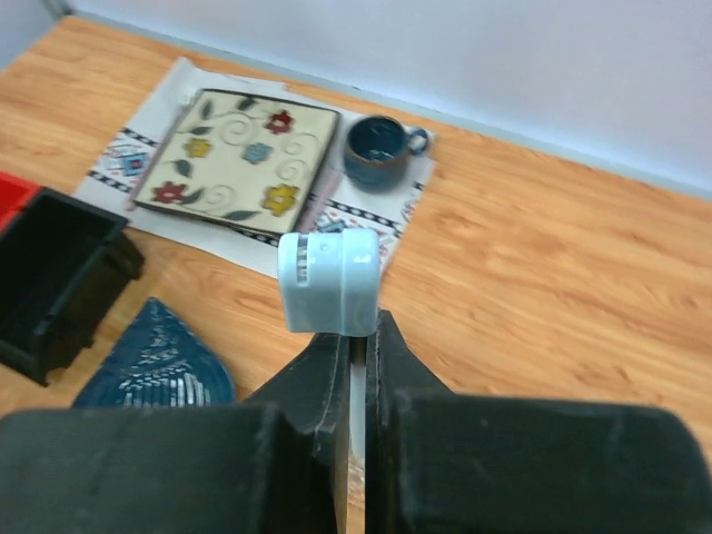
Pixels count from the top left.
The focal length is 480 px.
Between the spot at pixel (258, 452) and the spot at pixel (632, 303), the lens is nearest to the spot at pixel (258, 452).
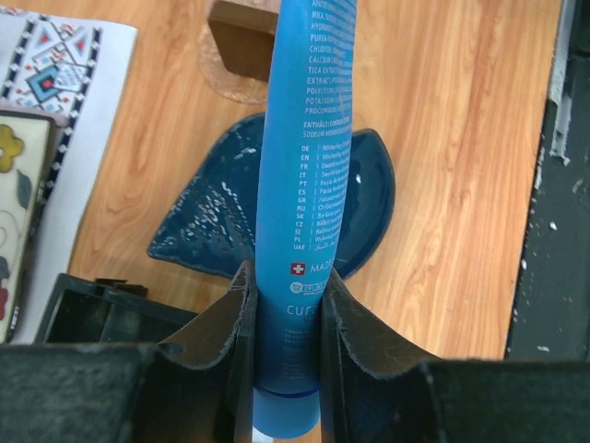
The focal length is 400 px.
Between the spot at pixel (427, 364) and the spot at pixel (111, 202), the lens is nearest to the spot at pixel (427, 364).
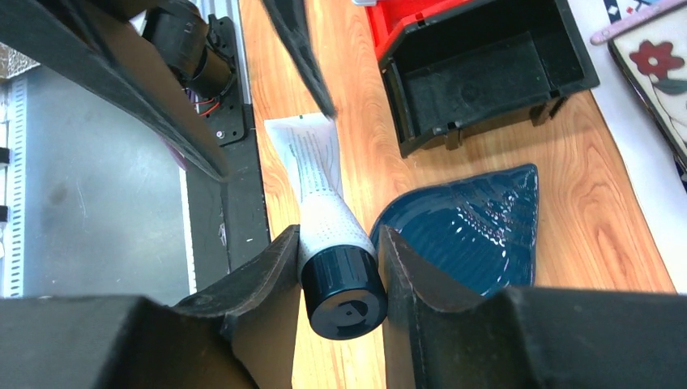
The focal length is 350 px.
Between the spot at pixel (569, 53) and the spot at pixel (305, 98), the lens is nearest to the spot at pixel (569, 53).
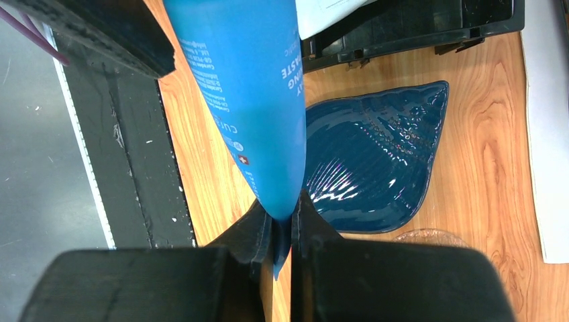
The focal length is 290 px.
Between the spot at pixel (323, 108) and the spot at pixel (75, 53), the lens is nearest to the spot at pixel (323, 108).
